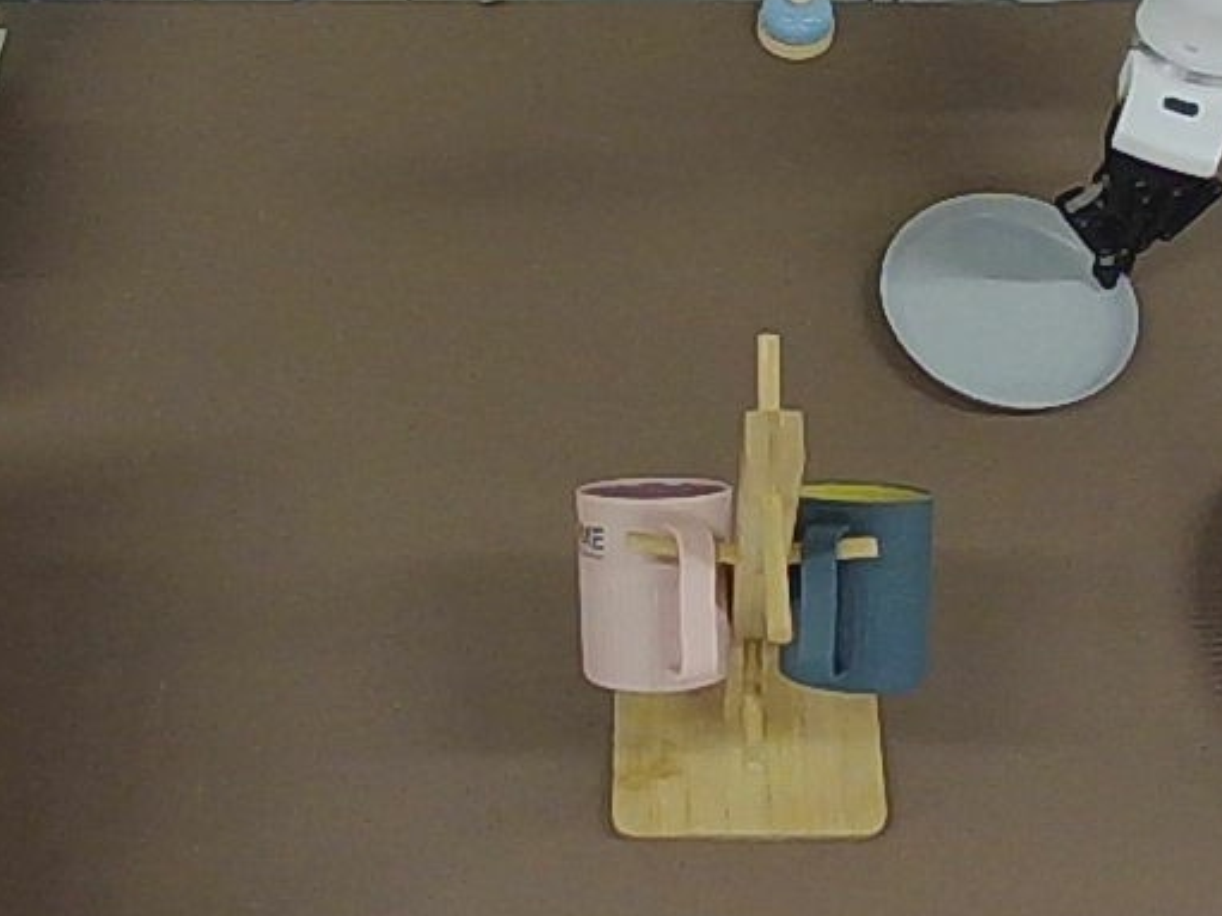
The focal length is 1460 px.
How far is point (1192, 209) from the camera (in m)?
1.04
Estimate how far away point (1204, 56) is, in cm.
88.6
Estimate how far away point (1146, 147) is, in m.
0.89
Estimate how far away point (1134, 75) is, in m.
0.91
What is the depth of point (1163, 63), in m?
0.90
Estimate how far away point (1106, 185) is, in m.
1.00
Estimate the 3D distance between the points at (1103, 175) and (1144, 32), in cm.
12.3
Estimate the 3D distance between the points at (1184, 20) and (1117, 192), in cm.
14.9
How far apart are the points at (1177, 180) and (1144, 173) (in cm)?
2.2
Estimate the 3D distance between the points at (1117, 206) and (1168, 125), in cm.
12.2
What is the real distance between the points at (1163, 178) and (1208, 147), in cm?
8.1
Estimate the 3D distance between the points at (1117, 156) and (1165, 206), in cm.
6.6
